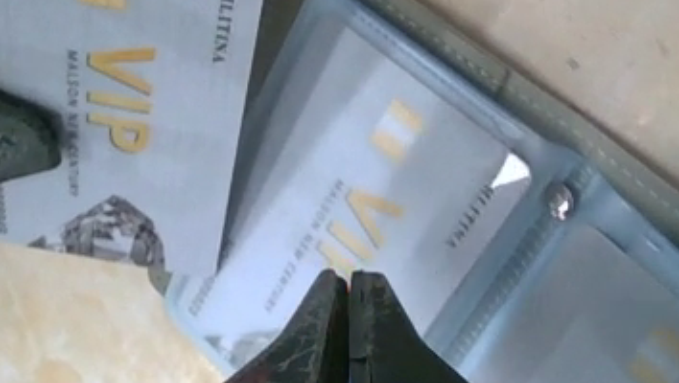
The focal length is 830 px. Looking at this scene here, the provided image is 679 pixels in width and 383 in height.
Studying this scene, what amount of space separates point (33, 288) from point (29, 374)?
0.03 metres

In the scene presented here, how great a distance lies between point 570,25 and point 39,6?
0.316 feet

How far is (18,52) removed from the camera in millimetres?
154

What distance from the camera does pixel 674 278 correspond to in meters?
0.14

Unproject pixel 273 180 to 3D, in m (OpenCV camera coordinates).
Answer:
(-0.014, -0.002, 0.184)

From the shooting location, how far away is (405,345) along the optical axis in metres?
0.10

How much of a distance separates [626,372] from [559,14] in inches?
2.62

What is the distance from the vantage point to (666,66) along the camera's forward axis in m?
0.14

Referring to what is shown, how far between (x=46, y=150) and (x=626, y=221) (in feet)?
0.36

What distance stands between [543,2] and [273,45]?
0.07 meters

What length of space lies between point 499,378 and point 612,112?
2.19 inches

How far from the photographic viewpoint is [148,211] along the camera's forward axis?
0.18 meters

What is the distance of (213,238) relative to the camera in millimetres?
187

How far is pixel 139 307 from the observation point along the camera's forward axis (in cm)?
24.0

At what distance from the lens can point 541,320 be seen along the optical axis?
153 mm

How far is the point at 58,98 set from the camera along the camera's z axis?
0.528 feet

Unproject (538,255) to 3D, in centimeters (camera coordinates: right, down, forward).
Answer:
(3.7, 1.2, 15.3)

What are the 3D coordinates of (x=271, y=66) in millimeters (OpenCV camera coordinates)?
(-16, -29, 194)
